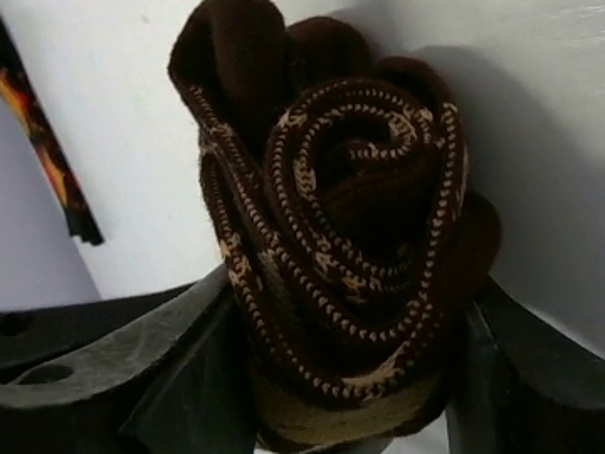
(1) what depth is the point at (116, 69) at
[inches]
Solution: ~12.8 inches
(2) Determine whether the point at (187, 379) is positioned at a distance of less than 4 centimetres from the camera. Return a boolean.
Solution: false
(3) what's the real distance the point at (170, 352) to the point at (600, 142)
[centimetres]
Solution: ~7.5 centimetres
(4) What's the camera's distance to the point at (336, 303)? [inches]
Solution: ~4.3 inches
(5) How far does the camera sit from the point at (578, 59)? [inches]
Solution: ~4.0 inches
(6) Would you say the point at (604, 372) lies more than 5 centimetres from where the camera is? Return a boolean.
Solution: true
